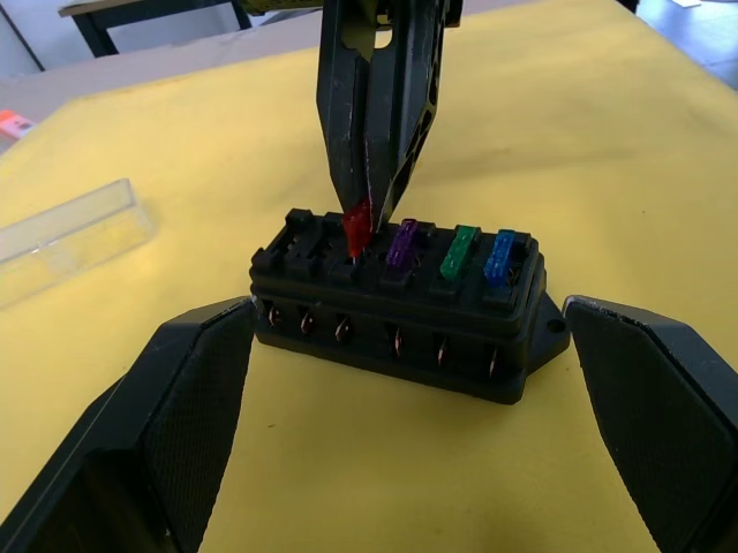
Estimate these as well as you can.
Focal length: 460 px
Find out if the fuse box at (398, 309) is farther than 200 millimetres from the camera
no
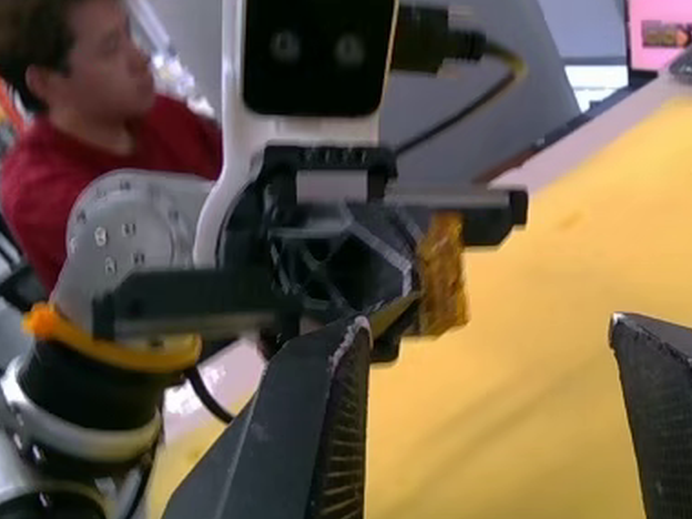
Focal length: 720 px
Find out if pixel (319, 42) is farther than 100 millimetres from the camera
yes
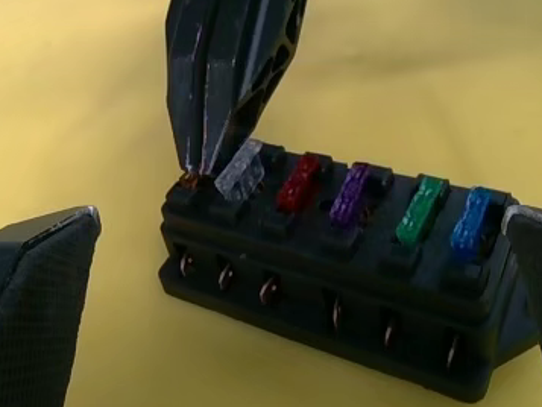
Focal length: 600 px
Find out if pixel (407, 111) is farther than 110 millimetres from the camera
yes
